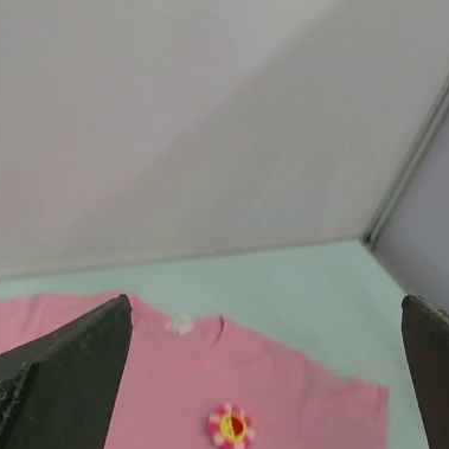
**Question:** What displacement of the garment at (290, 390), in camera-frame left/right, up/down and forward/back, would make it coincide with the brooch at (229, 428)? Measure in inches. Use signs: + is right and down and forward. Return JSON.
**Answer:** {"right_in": -3.5, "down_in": 0.9, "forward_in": -3.8}

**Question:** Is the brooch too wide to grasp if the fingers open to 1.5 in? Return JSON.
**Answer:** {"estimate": true}

